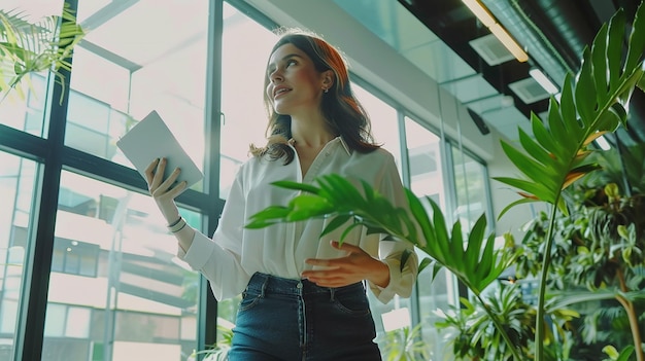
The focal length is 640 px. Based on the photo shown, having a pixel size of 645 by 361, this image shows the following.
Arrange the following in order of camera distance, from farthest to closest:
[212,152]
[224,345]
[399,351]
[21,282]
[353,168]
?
[399,351] > [212,152] > [224,345] > [21,282] > [353,168]

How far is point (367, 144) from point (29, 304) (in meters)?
2.09

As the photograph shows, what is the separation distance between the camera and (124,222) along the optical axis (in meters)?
3.62

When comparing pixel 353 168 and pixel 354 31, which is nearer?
pixel 353 168

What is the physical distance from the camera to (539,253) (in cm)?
545

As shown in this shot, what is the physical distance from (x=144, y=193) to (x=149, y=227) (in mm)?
208

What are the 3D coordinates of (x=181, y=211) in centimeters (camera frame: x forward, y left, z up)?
(397, 88, -19)

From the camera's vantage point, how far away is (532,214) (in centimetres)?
855

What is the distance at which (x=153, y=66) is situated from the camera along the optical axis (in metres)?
4.09

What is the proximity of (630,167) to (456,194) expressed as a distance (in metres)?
2.38

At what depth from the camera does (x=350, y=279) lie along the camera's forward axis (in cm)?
122

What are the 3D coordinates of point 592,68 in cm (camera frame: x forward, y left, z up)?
(144, -61, 25)

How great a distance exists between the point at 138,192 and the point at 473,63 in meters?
3.98

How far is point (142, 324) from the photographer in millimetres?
3662

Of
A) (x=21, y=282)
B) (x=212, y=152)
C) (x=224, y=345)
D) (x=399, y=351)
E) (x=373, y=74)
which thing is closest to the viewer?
(x=21, y=282)

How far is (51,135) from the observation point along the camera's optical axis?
3.19 m

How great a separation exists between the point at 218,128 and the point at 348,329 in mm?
3134

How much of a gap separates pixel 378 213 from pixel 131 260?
9.54 ft

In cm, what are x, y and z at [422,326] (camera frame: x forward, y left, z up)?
(654, -103, -151)

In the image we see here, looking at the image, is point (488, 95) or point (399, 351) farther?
point (488, 95)

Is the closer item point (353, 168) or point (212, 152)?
point (353, 168)

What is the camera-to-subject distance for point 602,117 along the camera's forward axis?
145 cm

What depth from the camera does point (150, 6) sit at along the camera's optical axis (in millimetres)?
4219
